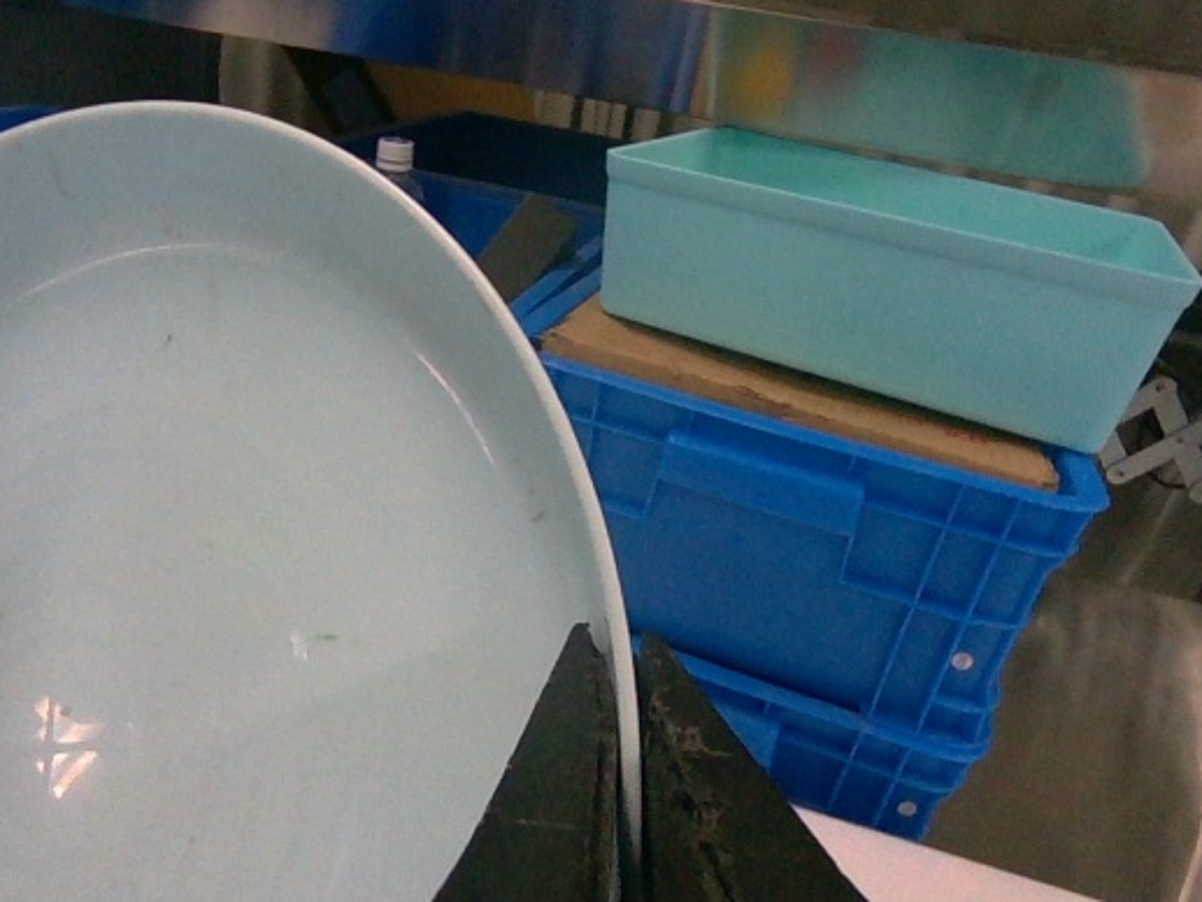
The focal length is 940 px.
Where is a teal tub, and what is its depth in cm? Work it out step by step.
Position in the image: (993, 305)
Edge pixels: (607, 208), (1157, 346)
Size in the image = √((1157 - 607)² + (346 - 208)²) = 567 px
True size ≈ 30.3 cm
Distance = focal length · true size / size in the image = 940 · 30.3 / 567 = 50.2 cm
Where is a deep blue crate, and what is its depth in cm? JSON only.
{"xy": [861, 577], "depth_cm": 49.6}
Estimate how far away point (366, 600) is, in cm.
12.0
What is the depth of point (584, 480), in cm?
9.2
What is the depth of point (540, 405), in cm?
9.4
